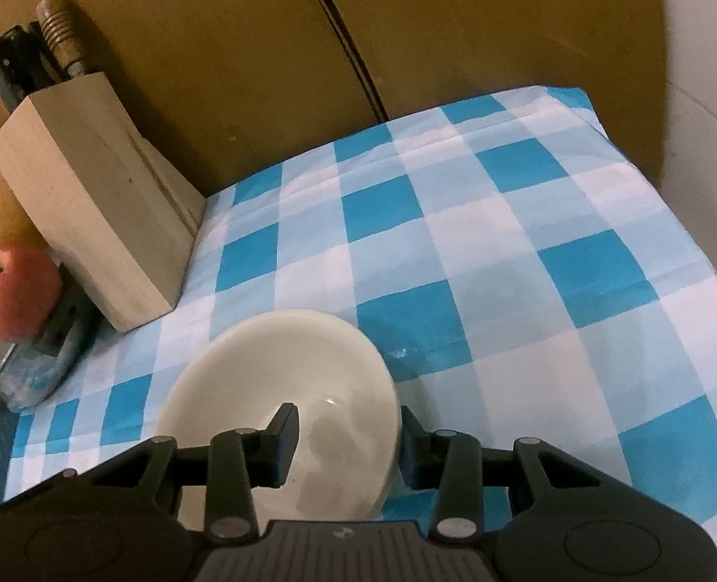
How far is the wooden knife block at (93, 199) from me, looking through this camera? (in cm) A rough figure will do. 23
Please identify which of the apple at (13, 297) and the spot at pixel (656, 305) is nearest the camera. spot at pixel (656, 305)
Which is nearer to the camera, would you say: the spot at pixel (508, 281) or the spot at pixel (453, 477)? spot at pixel (453, 477)
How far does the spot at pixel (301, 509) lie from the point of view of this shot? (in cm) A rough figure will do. 14
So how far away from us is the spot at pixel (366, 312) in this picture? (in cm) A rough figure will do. 23
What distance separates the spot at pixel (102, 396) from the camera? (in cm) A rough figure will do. 27
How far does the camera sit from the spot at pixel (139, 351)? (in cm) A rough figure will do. 29
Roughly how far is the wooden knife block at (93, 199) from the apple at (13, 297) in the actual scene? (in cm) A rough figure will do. 10
